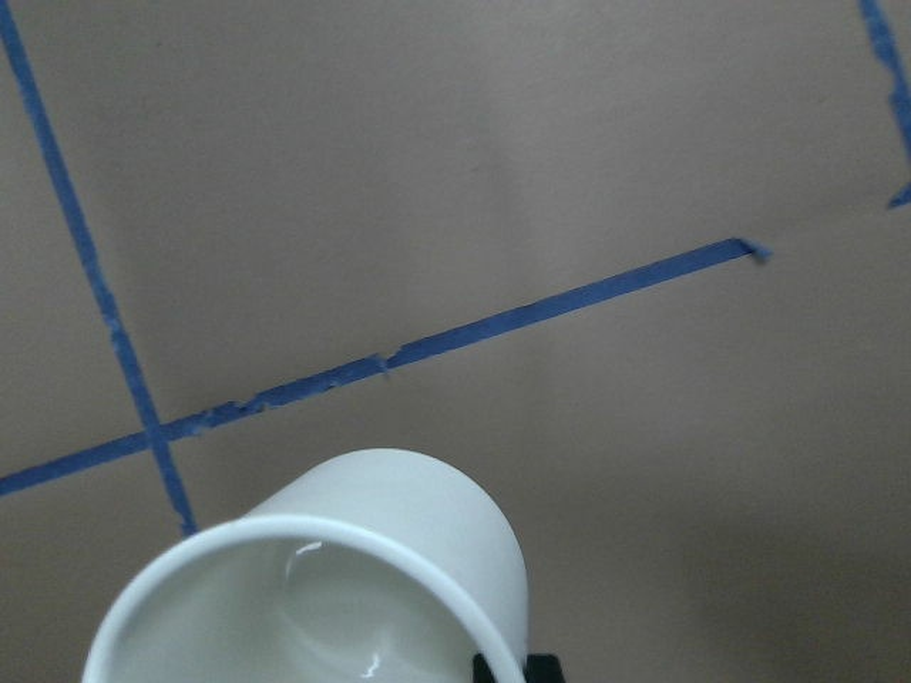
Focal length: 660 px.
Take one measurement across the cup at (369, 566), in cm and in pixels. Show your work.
Physical size ≈ 9.9 cm
Endpoints: (147, 566), (524, 566)
Size in the image = 524 − 147 = 377 px
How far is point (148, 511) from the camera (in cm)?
33.6
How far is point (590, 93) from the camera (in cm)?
30.3
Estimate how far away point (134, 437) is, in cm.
33.4
